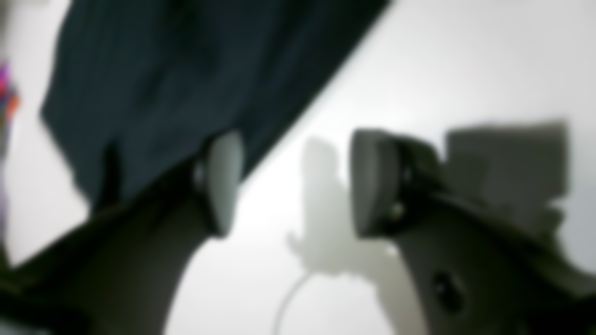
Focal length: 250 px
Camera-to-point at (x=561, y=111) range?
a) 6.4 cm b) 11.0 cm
b)
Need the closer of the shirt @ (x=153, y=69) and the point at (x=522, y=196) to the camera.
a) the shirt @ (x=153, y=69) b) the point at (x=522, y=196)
b)
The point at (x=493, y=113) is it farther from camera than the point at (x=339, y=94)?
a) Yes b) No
b)
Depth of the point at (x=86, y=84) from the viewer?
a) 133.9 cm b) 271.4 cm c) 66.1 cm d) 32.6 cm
d)
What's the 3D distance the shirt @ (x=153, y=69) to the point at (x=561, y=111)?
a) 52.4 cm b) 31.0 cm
b)
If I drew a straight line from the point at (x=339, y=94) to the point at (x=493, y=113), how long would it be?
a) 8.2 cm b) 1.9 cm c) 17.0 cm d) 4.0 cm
a)
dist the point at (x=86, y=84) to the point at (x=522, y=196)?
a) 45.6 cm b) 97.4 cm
a)
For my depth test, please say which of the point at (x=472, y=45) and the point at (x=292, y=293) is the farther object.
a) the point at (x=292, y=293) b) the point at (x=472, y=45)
a)
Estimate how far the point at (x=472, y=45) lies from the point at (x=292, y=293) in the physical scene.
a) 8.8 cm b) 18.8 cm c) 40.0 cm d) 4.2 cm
b)
